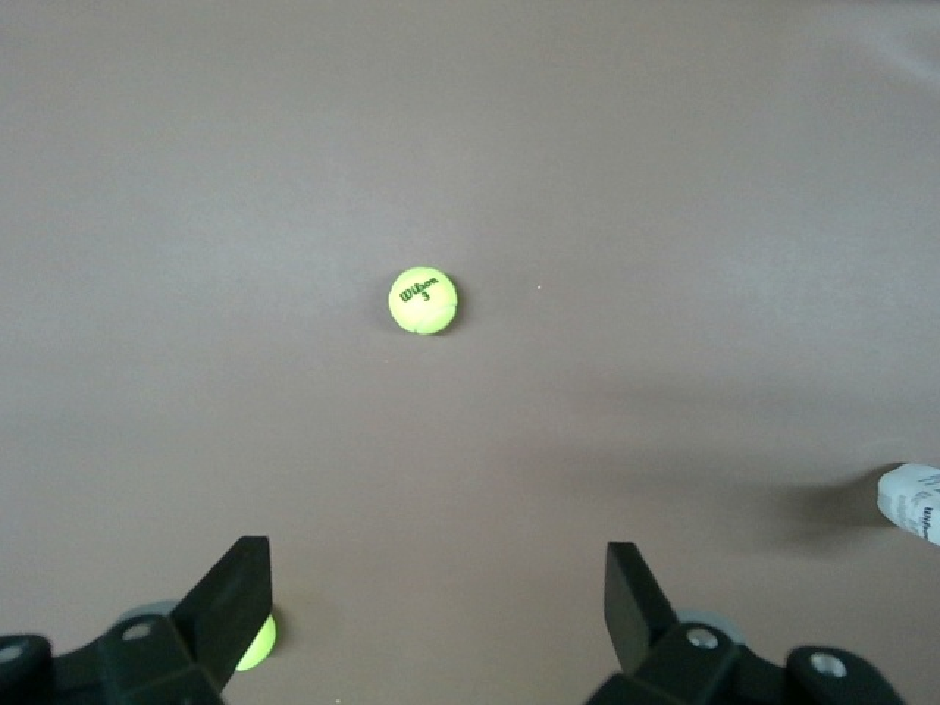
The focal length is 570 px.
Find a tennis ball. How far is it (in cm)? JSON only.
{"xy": [422, 297], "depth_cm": 56.1}
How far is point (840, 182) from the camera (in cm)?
59.5
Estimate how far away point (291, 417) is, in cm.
63.4
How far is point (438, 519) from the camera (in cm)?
63.7
